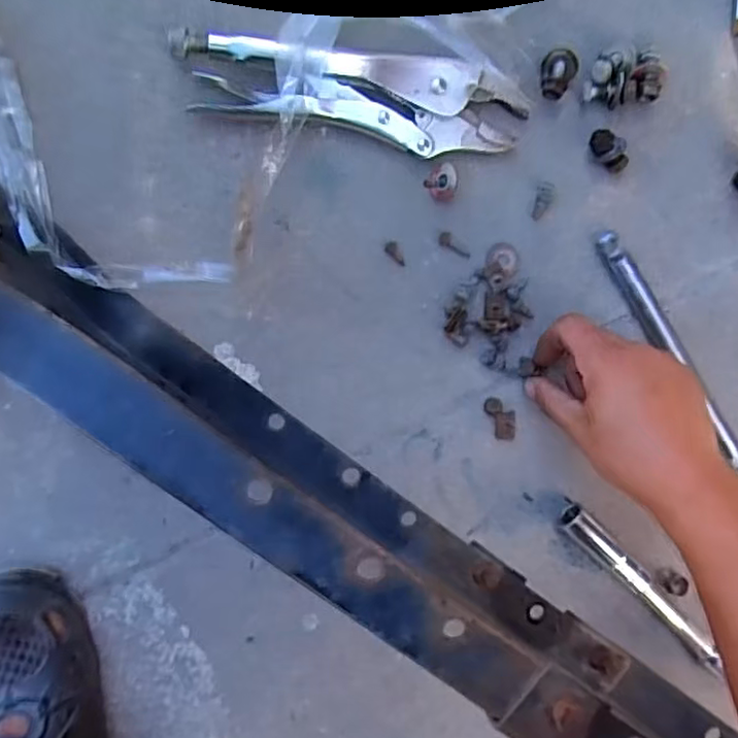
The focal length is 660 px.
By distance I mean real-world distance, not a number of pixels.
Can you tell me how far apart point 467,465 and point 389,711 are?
0.651 feet

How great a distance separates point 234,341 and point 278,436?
0.079 m

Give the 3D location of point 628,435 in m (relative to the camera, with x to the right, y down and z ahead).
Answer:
(0.147, 0.038, 0.376)

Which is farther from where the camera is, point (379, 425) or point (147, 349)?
point (379, 425)

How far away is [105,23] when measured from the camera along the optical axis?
406 mm

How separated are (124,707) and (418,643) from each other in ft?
0.983

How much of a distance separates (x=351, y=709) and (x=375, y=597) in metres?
0.264

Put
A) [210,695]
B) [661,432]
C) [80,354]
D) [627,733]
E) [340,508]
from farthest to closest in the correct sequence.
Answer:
1. [210,695]
2. [340,508]
3. [661,432]
4. [627,733]
5. [80,354]

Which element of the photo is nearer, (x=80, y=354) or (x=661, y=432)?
(x=80, y=354)

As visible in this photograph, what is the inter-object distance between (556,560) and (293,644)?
0.663 feet

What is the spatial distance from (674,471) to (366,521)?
0.185 m

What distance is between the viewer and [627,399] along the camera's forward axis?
37.7 cm

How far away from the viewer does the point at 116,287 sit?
0.390 meters

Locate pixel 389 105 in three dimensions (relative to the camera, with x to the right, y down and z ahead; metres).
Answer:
(0.013, -0.167, 0.418)

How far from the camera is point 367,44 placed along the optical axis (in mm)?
401

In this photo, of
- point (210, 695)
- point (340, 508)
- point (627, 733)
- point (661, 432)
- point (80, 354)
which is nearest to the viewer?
point (80, 354)

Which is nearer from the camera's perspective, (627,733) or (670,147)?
(627,733)

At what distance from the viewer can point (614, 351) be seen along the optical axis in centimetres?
38.9

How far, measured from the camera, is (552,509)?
479 mm

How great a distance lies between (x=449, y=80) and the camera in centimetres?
41.6

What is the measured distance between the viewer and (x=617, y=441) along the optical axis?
380 millimetres

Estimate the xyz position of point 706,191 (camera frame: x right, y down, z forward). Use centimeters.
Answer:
(23.0, -12.1, 45.1)

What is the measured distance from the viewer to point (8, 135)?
40.4cm
